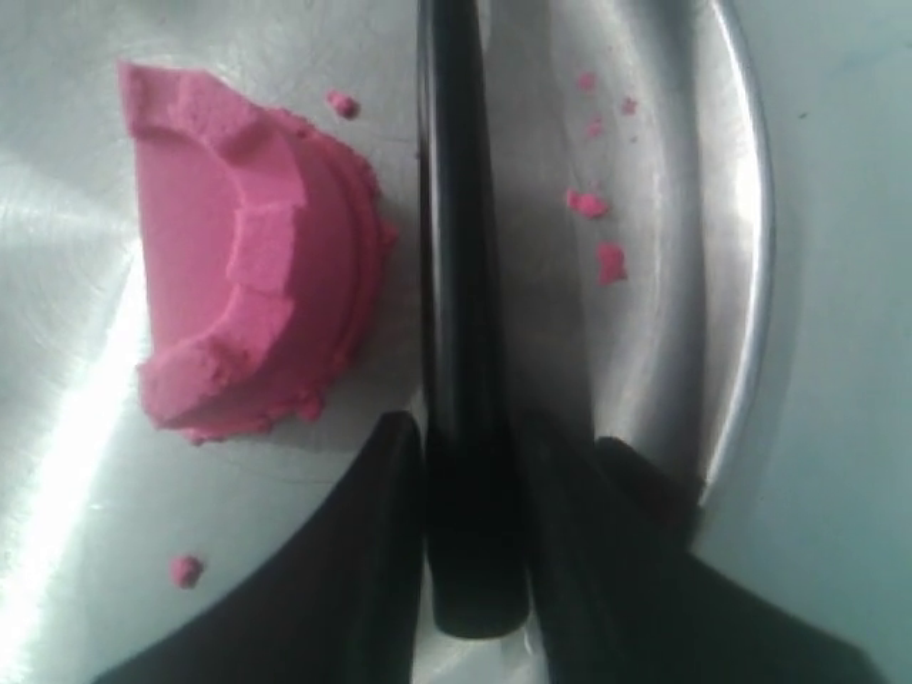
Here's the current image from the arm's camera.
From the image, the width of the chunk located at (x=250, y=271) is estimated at 50 millimeters.
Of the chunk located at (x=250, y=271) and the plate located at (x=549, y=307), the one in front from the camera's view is the chunk.
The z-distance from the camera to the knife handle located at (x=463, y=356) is 122 millimeters.
